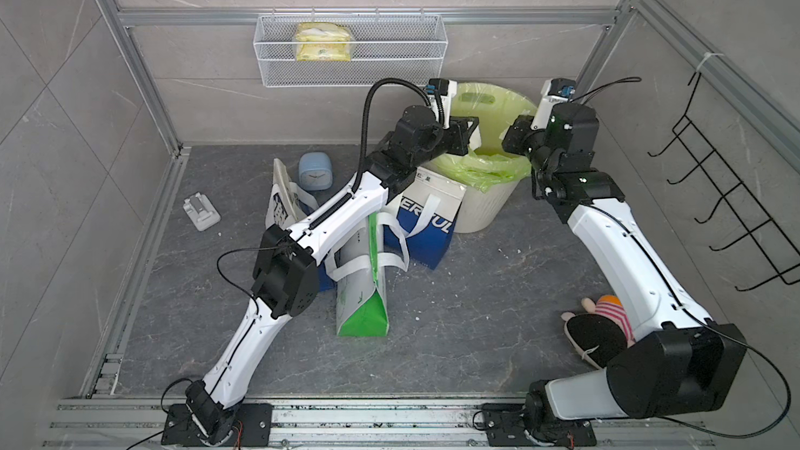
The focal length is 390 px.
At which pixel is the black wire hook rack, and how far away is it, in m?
(747, 209), 0.677 m
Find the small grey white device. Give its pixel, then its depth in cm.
(199, 208), 106.0 cm
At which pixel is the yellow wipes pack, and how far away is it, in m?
(316, 42), 0.886 m
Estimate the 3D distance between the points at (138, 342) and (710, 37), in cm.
130.8
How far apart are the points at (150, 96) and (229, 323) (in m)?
0.651
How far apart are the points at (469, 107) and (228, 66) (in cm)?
63.7
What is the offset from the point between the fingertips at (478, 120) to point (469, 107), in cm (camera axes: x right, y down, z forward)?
3.5, -5.5, 16.2
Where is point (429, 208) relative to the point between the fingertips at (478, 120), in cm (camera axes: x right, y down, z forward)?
-9.6, 18.3, 2.3
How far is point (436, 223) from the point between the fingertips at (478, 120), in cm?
23.4
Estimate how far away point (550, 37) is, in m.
1.003
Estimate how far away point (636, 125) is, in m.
0.928
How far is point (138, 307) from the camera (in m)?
0.912
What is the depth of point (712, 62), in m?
0.703
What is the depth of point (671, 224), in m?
0.839
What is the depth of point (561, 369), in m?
0.823
